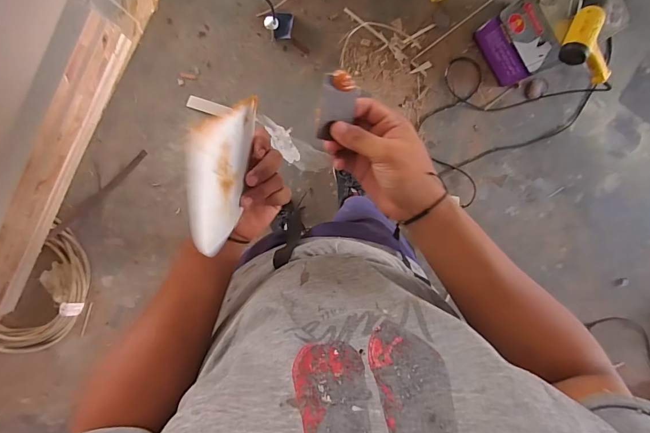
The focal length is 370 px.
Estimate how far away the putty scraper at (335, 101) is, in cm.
33.9
